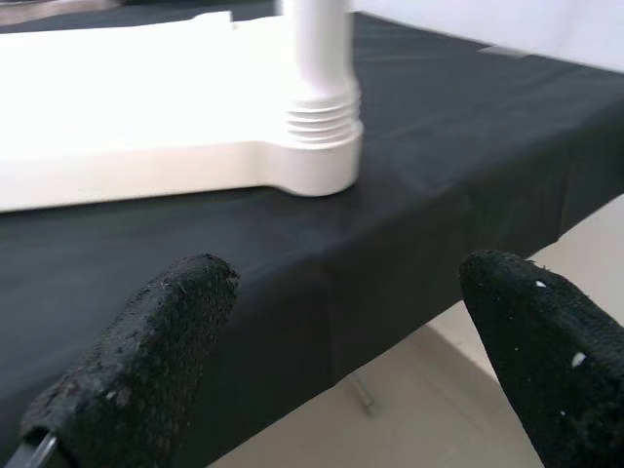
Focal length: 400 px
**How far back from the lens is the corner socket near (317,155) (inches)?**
Approximately 9.0 inches

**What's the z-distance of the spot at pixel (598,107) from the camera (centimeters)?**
Approximately 35.5 centimeters

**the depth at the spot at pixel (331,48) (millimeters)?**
Approximately 207 millimeters

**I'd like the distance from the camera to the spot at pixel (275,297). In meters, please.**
Approximately 0.199 meters

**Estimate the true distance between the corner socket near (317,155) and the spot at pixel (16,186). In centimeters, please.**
Approximately 18.0 centimeters

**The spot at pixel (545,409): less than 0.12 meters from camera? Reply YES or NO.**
YES

